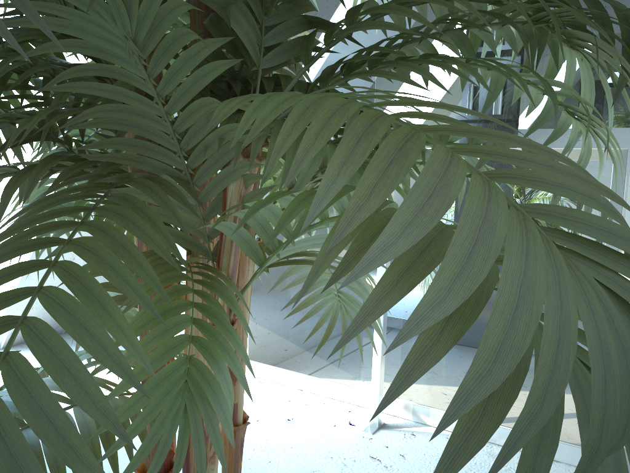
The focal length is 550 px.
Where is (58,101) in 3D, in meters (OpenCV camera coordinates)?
(-0.23, -0.12, 0.48)

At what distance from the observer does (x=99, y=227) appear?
41cm

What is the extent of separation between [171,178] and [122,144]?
52 mm

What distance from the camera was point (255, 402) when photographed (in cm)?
185

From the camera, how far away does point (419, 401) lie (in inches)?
68.6

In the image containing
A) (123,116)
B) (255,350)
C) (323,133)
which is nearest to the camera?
(323,133)

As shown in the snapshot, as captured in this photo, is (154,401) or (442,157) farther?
(154,401)

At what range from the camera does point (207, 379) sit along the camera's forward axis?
0.40m

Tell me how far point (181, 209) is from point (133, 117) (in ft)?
0.32

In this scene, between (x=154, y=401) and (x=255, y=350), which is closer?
(x=154, y=401)

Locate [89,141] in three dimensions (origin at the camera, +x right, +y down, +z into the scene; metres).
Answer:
(-0.29, -0.12, 0.71)

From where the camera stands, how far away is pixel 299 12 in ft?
1.71

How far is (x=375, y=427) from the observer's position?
168 centimetres

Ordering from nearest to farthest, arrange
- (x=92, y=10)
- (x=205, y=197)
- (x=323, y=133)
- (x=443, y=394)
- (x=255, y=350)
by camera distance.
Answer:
(x=323, y=133) < (x=92, y=10) < (x=205, y=197) < (x=443, y=394) < (x=255, y=350)

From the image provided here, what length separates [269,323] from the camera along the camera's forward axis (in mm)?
2037

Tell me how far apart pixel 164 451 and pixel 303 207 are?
205 mm

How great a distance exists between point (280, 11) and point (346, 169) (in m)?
0.34

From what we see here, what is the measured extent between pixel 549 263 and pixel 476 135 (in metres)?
0.09

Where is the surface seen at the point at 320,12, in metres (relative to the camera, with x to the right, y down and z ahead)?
(0.02, -0.75, 1.83)

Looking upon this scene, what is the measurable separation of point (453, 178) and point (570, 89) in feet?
1.35

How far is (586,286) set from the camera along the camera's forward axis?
0.19 metres

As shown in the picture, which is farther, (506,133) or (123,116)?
(123,116)

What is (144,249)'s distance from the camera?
0.55 metres
